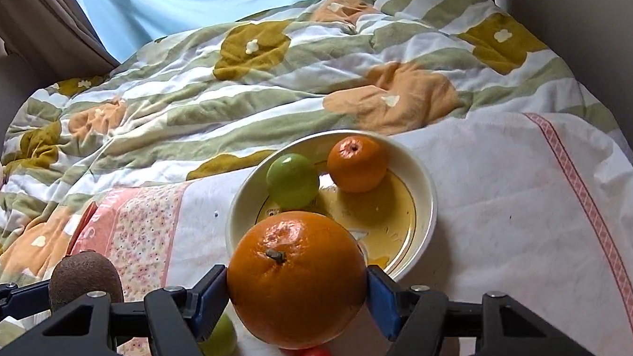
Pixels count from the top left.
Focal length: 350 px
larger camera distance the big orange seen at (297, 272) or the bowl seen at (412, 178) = the bowl
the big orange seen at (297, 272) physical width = 5.2 cm
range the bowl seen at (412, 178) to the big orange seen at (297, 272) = 24.1 cm
